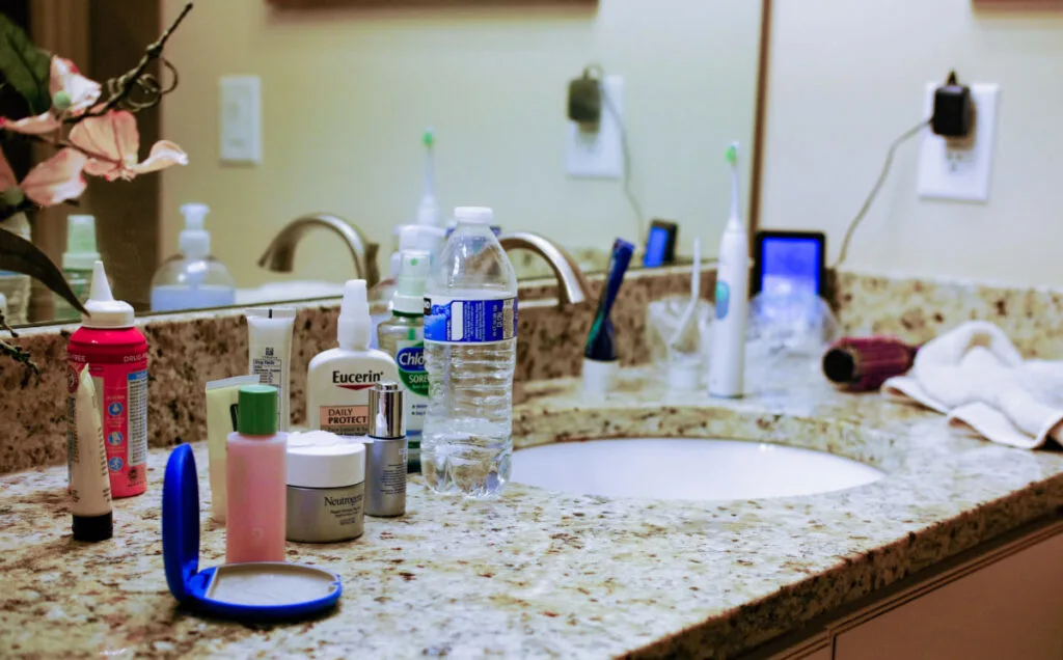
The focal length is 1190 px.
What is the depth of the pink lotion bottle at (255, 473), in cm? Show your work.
Endpoints: (256, 384), (255, 562)
Real size ~ 11.9 cm
Size in the image = sqrt((256 - 255)**2 + (562 - 384)**2) = 178 px
Distance = focal length * real size / size in the image = 1190 * 11.9 / 178 = 79.6 cm
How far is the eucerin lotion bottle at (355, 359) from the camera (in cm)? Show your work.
Endpoints: (367, 293), (308, 423)
Real size ~ 11.8 cm
Size in the image = sqrt((367 - 308)**2 + (423 - 293)**2) = 143 px
Distance = focal length * real size / size in the image = 1190 * 11.8 / 143 = 98.2 cm
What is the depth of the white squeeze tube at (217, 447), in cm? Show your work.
Endpoints: (249, 375), (214, 520)
Real size ~ 11.5 cm
Size in the image = sqrt((249 - 214)**2 + (520 - 375)**2) = 149 px
Distance = focal length * real size / size in the image = 1190 * 11.5 / 149 = 91.8 cm
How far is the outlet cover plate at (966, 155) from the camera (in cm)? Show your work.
Endpoints: (972, 83), (960, 201)
Real size ~ 16.3 cm
Size in the image = sqrt((972 - 960)**2 + (201 - 83)**2) = 119 px
Distance = focal length * real size / size in the image = 1190 * 16.3 / 119 = 163.0 cm
